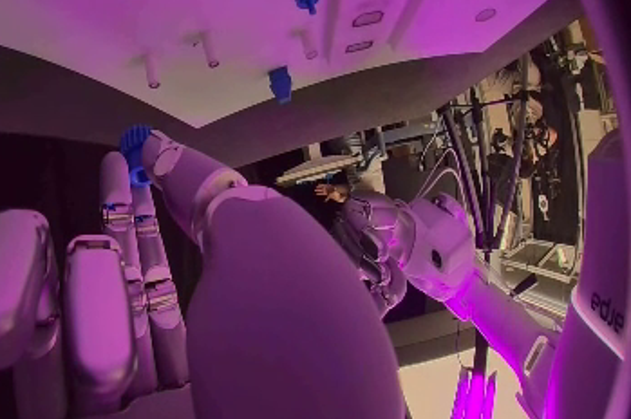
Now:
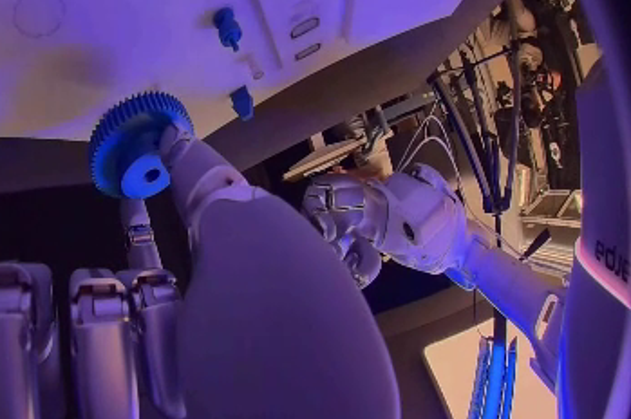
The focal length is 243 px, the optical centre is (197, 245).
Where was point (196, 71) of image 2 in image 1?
[248, 32]
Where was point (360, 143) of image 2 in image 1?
[355, 160]
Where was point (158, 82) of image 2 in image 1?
[208, 30]
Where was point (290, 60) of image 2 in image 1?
[340, 50]
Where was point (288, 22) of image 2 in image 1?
[356, 7]
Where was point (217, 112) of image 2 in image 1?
[247, 91]
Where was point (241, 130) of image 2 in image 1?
[264, 118]
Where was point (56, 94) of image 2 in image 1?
[90, 5]
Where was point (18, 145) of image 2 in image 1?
[24, 71]
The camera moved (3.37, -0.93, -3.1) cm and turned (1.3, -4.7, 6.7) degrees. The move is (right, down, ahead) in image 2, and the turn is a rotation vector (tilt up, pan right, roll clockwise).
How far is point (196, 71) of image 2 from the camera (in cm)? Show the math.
In image 1: (248, 32)
Lens distortion: too large to triangulate
Depth ≈ 17.2 cm
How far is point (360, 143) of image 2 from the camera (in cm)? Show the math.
In image 1: (355, 160)
Lens distortion: too large to triangulate
Depth ≈ 128.4 cm
